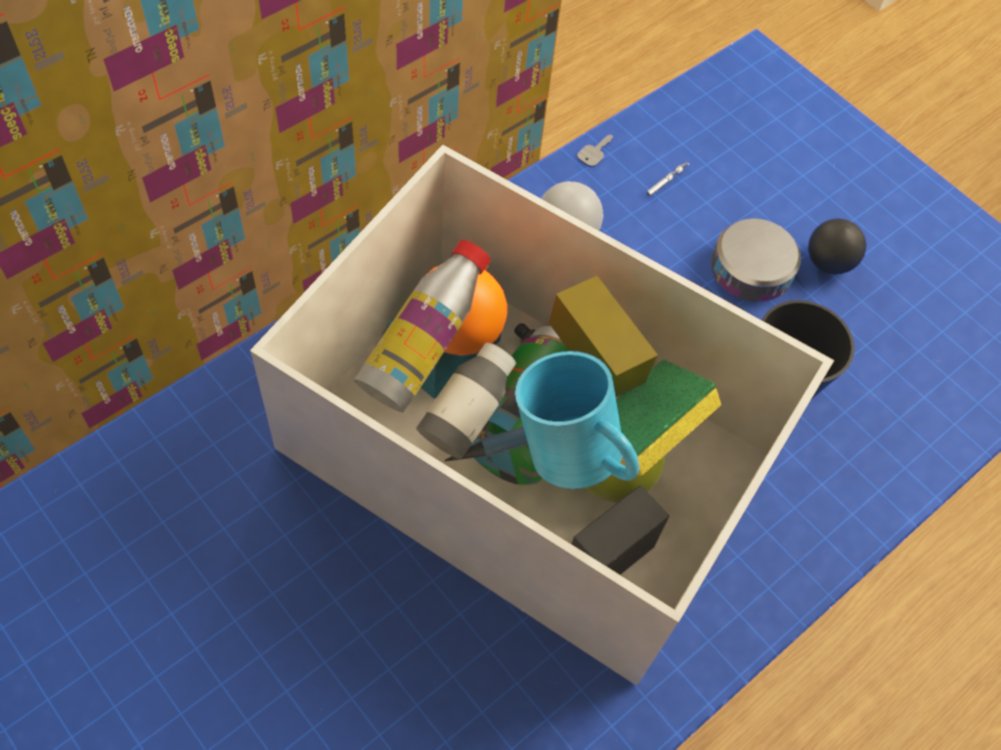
Q1. How far away does the mug at (580, 439) sit from the point where this was shot in centimeters? Round it. Spell it out.
A1. eighty-three centimetres

Q2. Depth-wise, the spot at (460, 420) or the ball at (837, 246): which comes first?
A2. the spot at (460, 420)

Q3. I want the one farther from the camera, the bottle at (423, 328) or the spot at (358, 355).
A3. the spot at (358, 355)

Q4. Please tell me whether the spot at (473, 149) or the spot at (659, 642) is farther from the camera.
A4. the spot at (473, 149)

Q5. Depth to the block at (602, 333), please. (Unit: centimeters) Round it. Spell it out.
A5. ninety centimetres

Q6. Say the depth of the spot at (140, 453). (Unit: centimeters) Round it. Spell it out.
A6. one hundred centimetres

